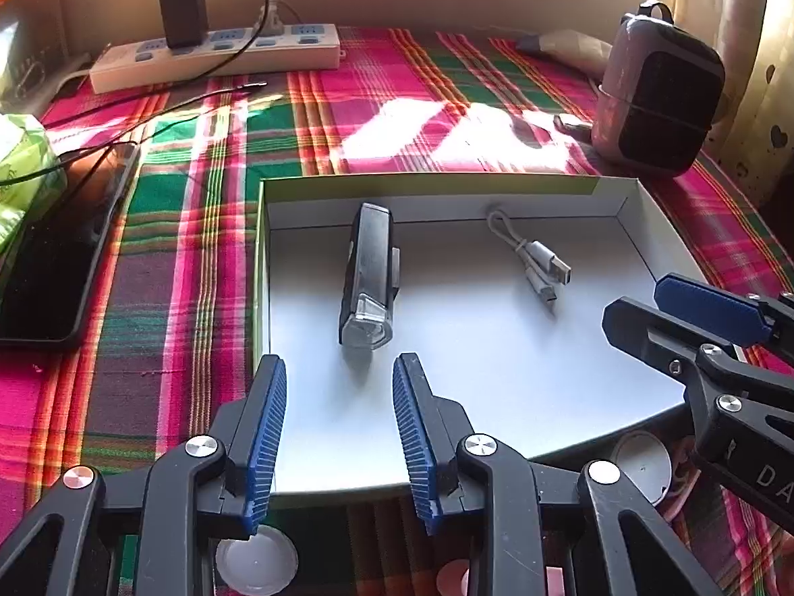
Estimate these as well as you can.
1. What distance is the plaid cloth from the camera at, in cm? Roughly is fine.
21
2. I want to know how far the white box is from the camera. Answer in cm. Roughly is fine.
17
3. would the black bike light be more than 3.4 cm across
no
4. the depth at the black bike light, in cm? Roughly is fine.
18
